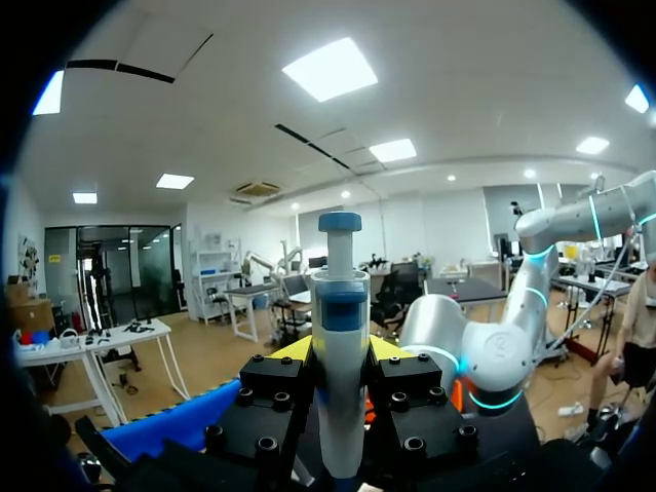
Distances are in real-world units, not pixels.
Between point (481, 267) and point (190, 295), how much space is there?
6.598 m

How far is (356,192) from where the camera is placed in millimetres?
4886

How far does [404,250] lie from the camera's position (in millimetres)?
5059

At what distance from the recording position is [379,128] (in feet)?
7.670

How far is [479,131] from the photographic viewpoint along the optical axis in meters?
2.073

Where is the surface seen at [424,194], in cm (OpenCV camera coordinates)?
(232.5, -127.0, 483.7)

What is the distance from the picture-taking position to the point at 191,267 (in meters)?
4.095

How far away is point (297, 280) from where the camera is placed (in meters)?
2.447

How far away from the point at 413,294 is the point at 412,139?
217.8 centimetres

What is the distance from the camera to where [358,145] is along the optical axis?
109.72 inches

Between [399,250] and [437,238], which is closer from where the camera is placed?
[437,238]

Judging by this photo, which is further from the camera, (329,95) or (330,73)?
(329,95)

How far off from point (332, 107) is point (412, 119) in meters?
0.947

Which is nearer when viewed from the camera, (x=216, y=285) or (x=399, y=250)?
(x=216, y=285)

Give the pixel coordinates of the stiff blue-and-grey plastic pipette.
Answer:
(342, 307)

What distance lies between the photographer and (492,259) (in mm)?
3989

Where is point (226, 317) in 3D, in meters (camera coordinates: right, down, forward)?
(-2.162, 1.488, 4.076)

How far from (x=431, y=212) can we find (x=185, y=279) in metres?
5.986
